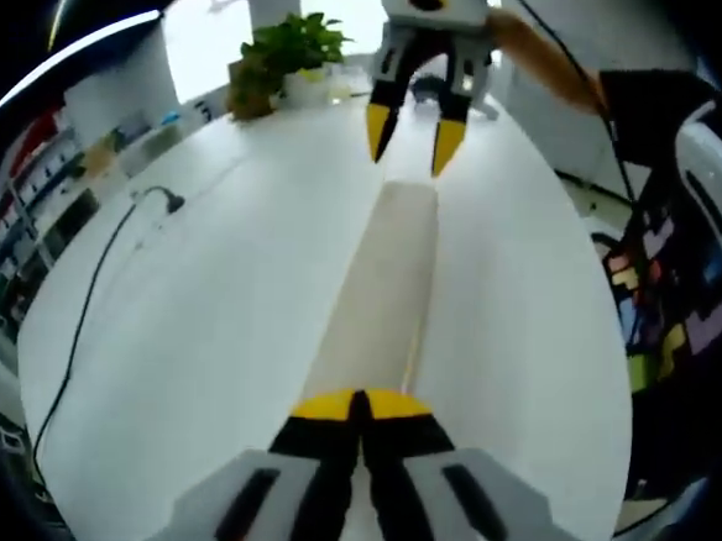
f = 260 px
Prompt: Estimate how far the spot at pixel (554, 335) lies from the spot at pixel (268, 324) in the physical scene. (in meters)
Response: 0.222m

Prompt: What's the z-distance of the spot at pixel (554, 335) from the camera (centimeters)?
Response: 15.5cm

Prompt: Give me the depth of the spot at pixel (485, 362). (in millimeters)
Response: 151mm

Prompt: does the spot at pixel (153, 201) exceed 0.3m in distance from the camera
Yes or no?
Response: Yes

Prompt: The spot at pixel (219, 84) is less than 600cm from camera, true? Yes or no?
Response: Yes

